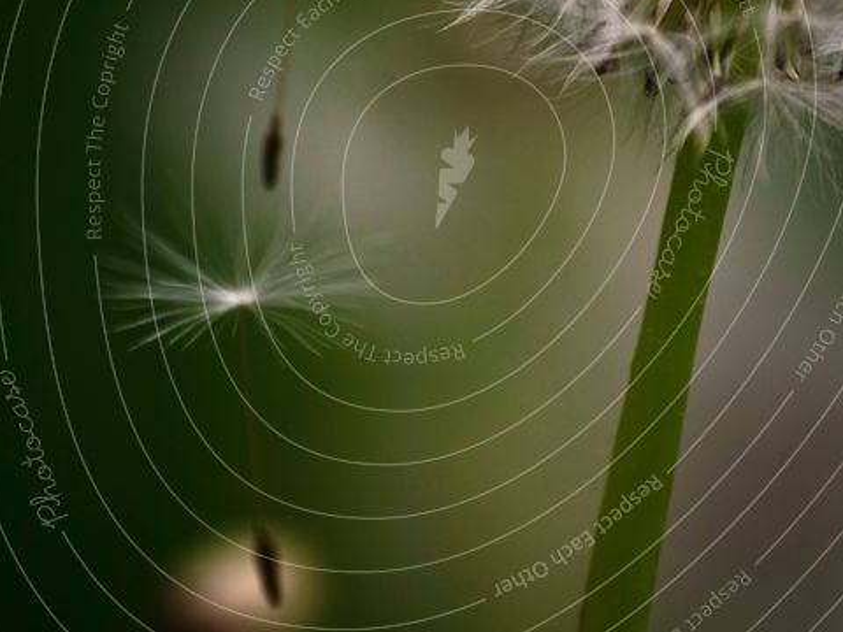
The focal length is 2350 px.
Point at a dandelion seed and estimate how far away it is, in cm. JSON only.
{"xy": [241, 292], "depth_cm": 12.7}
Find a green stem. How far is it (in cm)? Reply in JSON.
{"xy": [641, 518], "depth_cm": 11.0}
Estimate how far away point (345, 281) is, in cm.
12.7
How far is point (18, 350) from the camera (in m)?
0.13
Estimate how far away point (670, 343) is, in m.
0.11
